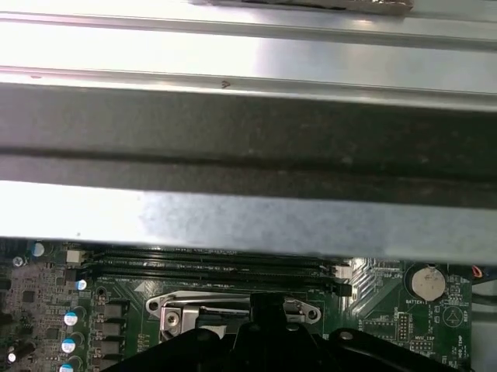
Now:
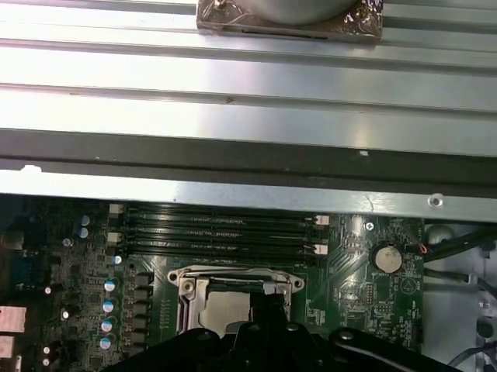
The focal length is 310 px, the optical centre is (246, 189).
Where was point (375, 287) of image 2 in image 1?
[410, 318]
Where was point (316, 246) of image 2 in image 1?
[337, 268]
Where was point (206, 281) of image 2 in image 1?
[195, 312]
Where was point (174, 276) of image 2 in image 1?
[154, 305]
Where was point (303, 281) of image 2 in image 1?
[319, 311]
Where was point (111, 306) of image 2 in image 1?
[72, 345]
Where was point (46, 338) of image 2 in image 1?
out of view
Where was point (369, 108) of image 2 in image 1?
[397, 94]
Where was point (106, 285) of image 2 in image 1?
[67, 317]
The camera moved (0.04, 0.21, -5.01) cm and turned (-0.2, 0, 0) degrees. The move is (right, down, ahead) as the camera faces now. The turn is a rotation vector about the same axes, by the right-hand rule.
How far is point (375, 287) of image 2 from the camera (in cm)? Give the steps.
Same point in image 1: (410, 318)
Lens distortion: small
Corrected for the turn = (410, 318) rotated by (0.2, 0, 0) degrees = (410, 317)
Disparity in x = 410 − 375 = 35 px
Pixels from centre = 410 − 246 = 164 px
Depth = (focal length × move right − pixels from centre × move ahead) / disparity = (310 × 0.04 − 164 × (-5.01)) / 35 = (12.4 − (-821.64)) / 35 = 834.04 / 35 = 23.8 cm
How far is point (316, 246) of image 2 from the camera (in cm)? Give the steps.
Same point in image 1: (337, 268)
Lens distortion: small
Corrected for the turn = (337, 268) rotated by (0.2, 0, 0) degrees = (337, 267)
Disparity in x = 337 − 316 = 21 px
Pixels from centre = 337 − 246 = 91 px
Depth = (focal length × move right − pixels from centre × move ahead) / disparity = (310 × 0.04 − 91 × (-5.01)) / 21 = (12.4 − (-455.91)) / 21 = 468.31 / 21 = 22.3 cm
